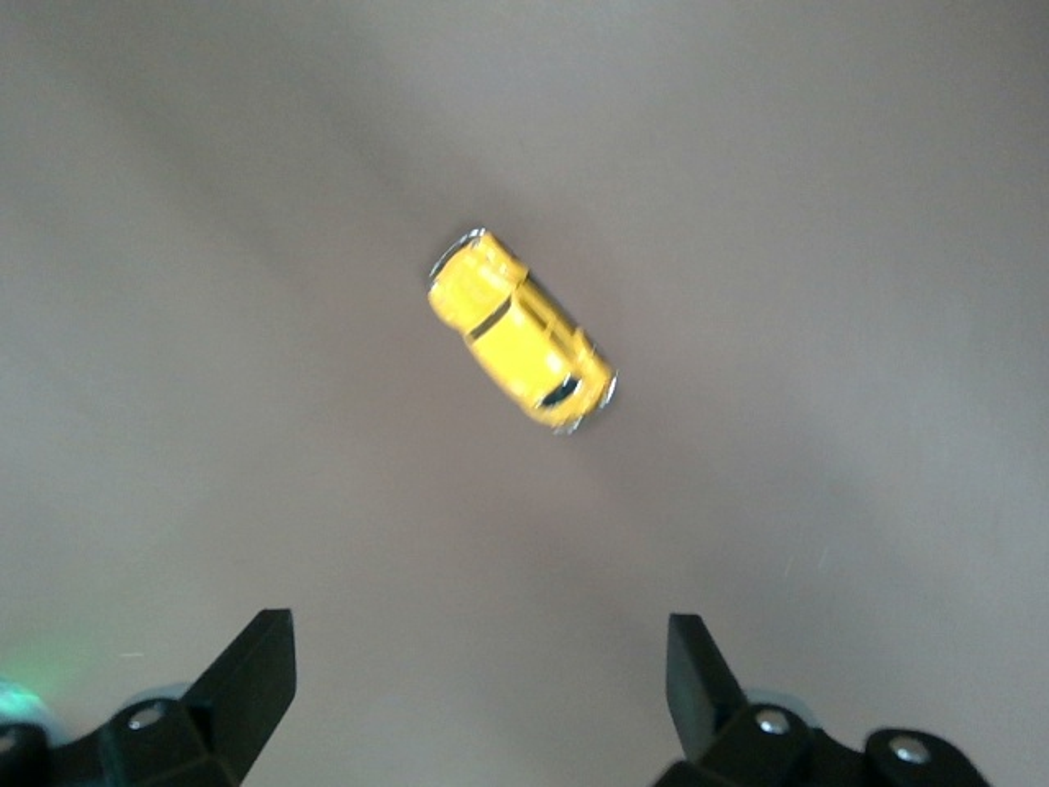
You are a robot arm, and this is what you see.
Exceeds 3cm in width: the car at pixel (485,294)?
yes

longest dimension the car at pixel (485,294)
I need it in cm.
roughly 10.7cm

